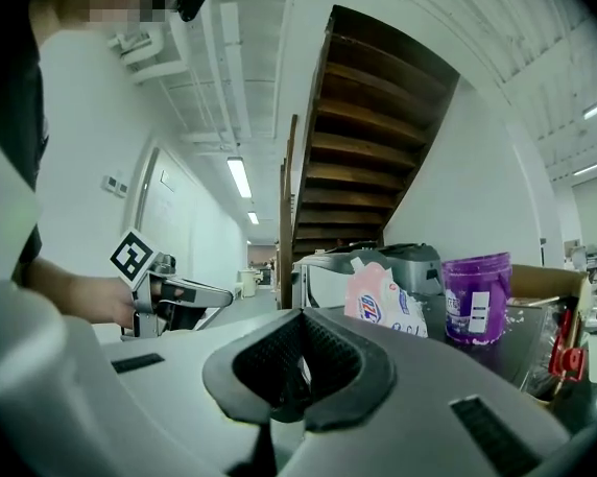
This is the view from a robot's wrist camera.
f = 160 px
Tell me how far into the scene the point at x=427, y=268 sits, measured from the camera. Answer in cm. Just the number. 100.9
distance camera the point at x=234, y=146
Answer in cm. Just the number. 160.4
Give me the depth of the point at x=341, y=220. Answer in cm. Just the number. 181.0
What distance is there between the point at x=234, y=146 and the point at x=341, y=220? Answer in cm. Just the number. 153.2
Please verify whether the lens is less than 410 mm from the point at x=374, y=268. yes
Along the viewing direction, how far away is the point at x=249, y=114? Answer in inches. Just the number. 53.5
